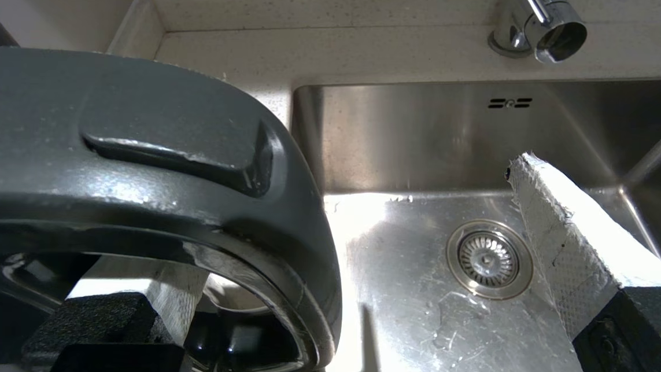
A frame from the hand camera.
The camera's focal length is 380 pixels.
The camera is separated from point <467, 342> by 446 mm.
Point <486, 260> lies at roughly 500 mm from the camera.
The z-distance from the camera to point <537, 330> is 443 mm.
